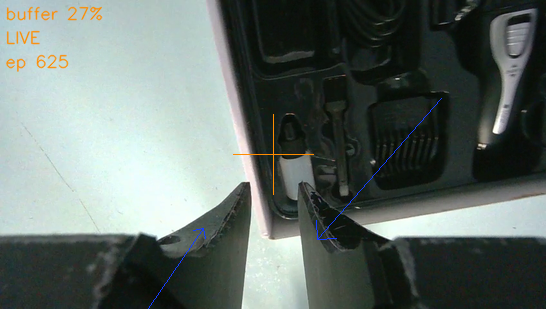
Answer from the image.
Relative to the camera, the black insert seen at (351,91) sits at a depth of 16.9 centimeters.
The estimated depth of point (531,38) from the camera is 16.1 centimeters.
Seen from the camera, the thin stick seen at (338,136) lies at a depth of 17.7 centimeters.
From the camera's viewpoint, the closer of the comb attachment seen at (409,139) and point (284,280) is the comb attachment seen at (409,139).
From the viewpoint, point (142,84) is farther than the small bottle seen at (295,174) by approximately 2.9 centimeters.
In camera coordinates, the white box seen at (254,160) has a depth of 17.6 centimeters.
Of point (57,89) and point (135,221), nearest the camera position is point (57,89).
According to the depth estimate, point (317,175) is 18.7 centimeters from the camera.
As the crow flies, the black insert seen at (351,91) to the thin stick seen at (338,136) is 2.9 centimeters.
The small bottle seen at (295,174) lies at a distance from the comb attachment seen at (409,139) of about 8.0 centimeters.
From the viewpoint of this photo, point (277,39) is 19.3 centimeters away.
